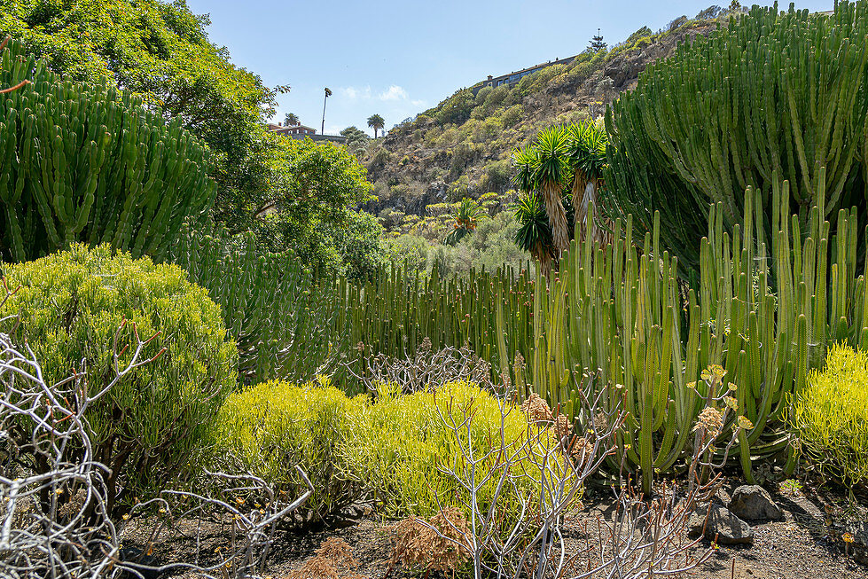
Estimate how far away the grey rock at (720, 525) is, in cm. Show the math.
Endpoints: (689, 518), (753, 534)
Actual size ≈ 30.2 cm
Apparent size = √((753 − 689)² + (534 − 518)²) = 66 px
Focal length ≈ 520 px
Depth = focal length × actual size ÷ apparent size = 520 × 30.2 ÷ 66 = 237.9 cm
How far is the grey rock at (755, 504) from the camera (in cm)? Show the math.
Endpoints: (728, 508), (778, 508)
Actual size ≈ 24.6 cm
Apparent size = 778 − 728 = 50 px
Depth = focal length × actual size ÷ apparent size = 520 × 24.6 ÷ 50 = 255.8 cm
